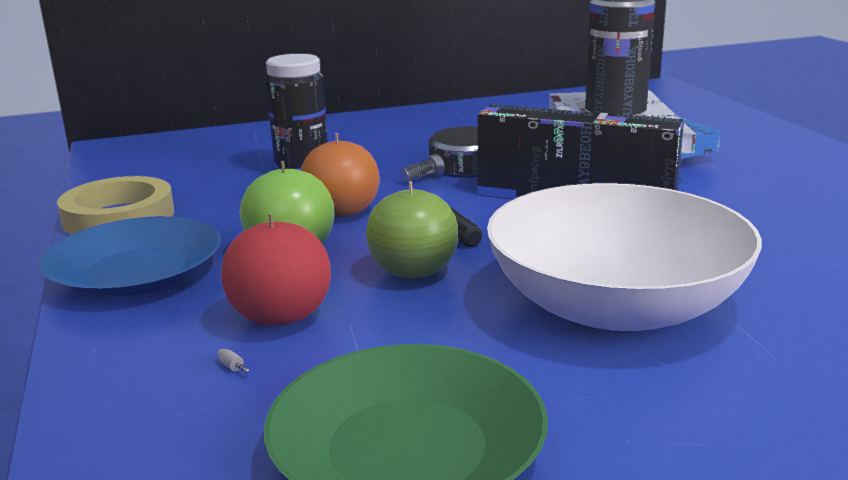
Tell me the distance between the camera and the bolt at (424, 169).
~92.3 cm
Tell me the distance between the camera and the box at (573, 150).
~83.0 cm
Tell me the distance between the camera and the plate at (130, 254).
~76.6 cm
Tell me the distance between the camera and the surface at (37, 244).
~314.8 cm
